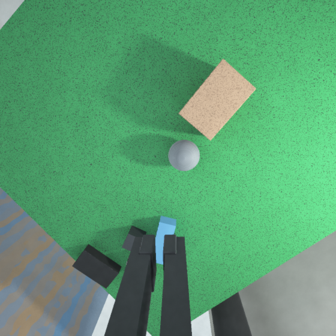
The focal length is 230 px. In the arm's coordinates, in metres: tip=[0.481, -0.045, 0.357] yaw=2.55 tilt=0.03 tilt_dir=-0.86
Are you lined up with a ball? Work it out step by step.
Ball: pixel (183, 155)
Spot straight below the gripper: (175, 160)
Offset right in the picture ≈ 0.015 m
Offset up in the picture ≈ 0.009 m
Picture right, in the arm's axes = (cos(yaw), sin(yaw)) = (cos(2.55), sin(2.55)) = (-0.830, 0.558)
Picture up, in the arm's axes = (-sin(yaw), cos(yaw)) = (-0.558, -0.830)
Move = offset right * picture right + offset up * picture up = 0.015 * (-0.830, 0.558) + 0.009 * (-0.558, -0.830) = (-0.017, 0.001) m
New position = tip + move = (0.481, -0.045) + (-0.017, 0.001) = (0.464, -0.044) m
Distance to move = sqrt((-0.017)^2 + 0.001^2) = 0.017 m
Lined up (within 0.02 m)? 0.017 < 0.02, so yes
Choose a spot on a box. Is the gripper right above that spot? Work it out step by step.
Box: pixel (216, 99)
Spot straight below the gripper: (175, 160)
Offset right in the picture ≈ 0.067 m
Offset up in the picture ≈ 0.098 m
Picture right, in the arm's axes = (cos(yaw), sin(yaw)) = (cos(2.55), sin(2.55)) = (-0.830, 0.558)
Picture up, in the arm's axes = (-sin(yaw), cos(yaw)) = (-0.558, -0.830)
Move = offset right * picture right + offset up * picture up = 0.067 * (-0.830, 0.558) + 0.098 * (-0.558, -0.830) = (-0.110, -0.044) m
New position = tip + move = (0.481, -0.045) + (-0.110, -0.044) = (0.371, -0.089) m
Distance to move = sqrt((-0.110)^2 + (-0.044)^2) = 0.118 m
Lined up (within 0.02 m)? 0.118 >= 0.02, so no
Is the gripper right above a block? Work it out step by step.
Block: pixel (163, 229)
Spot straight below the gripper: (175, 160)
Offset right in the picture ≈ -0.027 m
Offset up in the picture ≈ -0.143 m
Picture right, in the arm's axes = (cos(yaw), sin(yaw)) = (cos(2.55), sin(2.55)) = (-0.830, 0.558)
Picture up, in the arm's axes = (-sin(yaw), cos(yaw)) = (-0.558, -0.830)
Move = offset right * picture right + offset up * picture up = -0.027 * (-0.830, 0.558) + (-0.143) * (-0.558, -0.830) = (0.102, 0.104) m
New position = tip + move = (0.481, -0.045) + (0.102, 0.104) = (0.583, 0.059) m
Distance to move = sqrt(0.102^2 + 0.104^2) = 0.146 m
Lined up (within 0.02 m)? 0.146 >= 0.02, so no
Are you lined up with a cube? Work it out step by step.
Cube: pixel (131, 237)
Spot straight below the gripper: (175, 160)
Offset right in the picture ≈ -0.090 m
Offset up in the picture ≈ -0.157 m
Picture right, in the arm's axes = (cos(yaw), sin(yaw)) = (cos(2.55), sin(2.55)) = (-0.830, 0.558)
Picture up, in the arm's axes = (-sin(yaw), cos(yaw)) = (-0.558, -0.830)
Move = offset right * picture right + offset up * picture up = -0.090 * (-0.830, 0.558) + (-0.157) * (-0.558, -0.830) = (0.162, 0.080) m
New position = tip + move = (0.481, -0.045) + (0.162, 0.080) = (0.643, 0.035) m
Distance to move = sqrt(0.162^2 + 0.080^2) = 0.181 m
Lined up (within 0.02 m)? 0.181 >= 0.02, so no
